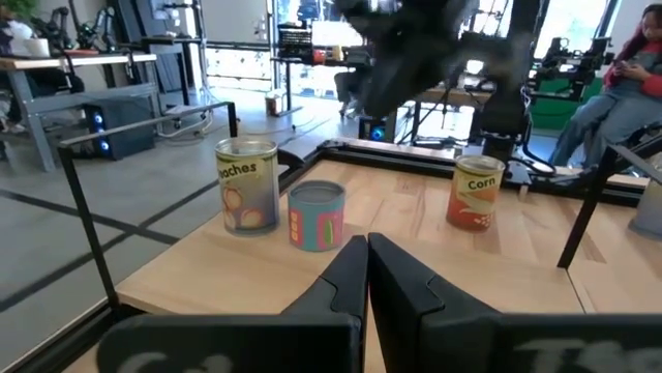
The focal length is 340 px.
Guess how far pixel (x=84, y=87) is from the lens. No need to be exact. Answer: The range from the camera to pixel (x=84, y=87) is 2.8m.
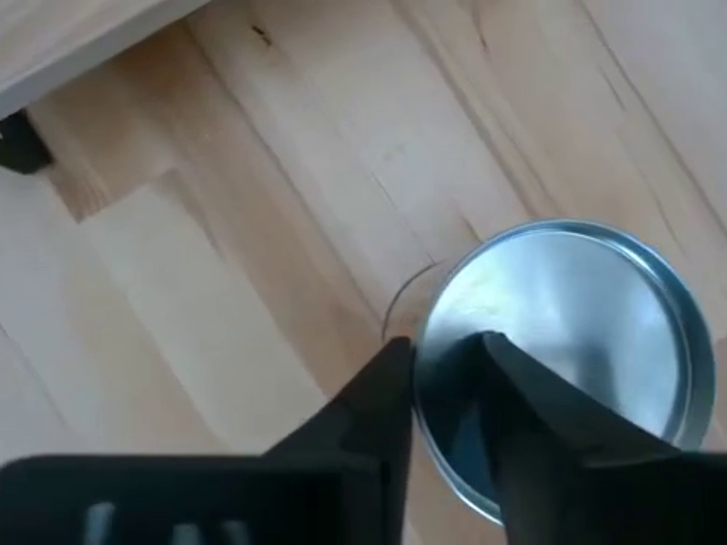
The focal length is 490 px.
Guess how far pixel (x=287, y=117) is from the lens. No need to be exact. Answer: The range from the camera to pixel (x=287, y=117) is 0.2m.
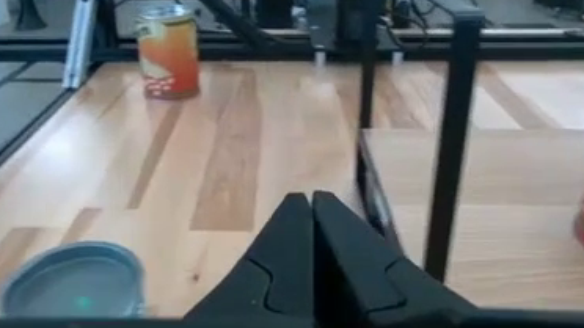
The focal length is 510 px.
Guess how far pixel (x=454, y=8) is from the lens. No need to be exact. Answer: The range from the camera to pixel (x=454, y=8) is 0.2m.
